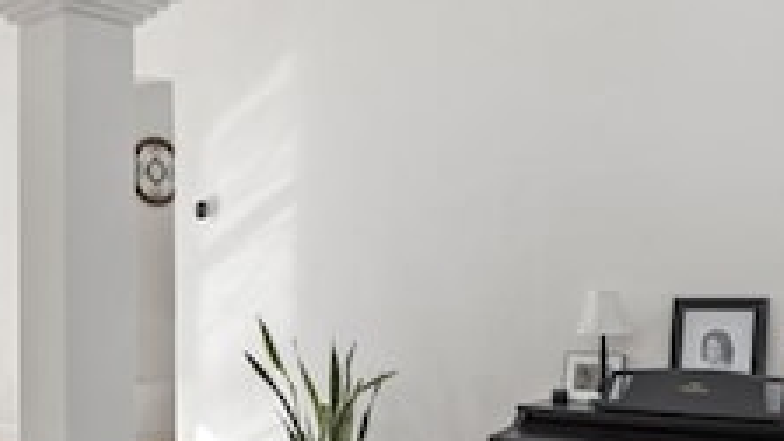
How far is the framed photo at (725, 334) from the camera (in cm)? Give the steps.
Opposite edges: (669, 334), (769, 334)
True span ~ 35.0 cm
Span in the image = 769 - 669 = 100 px
Focal length ~ 1150 px
Distance from the camera = focal length * true span / span in the image = 1150 * 35.0 / 100 = 402.5 cm
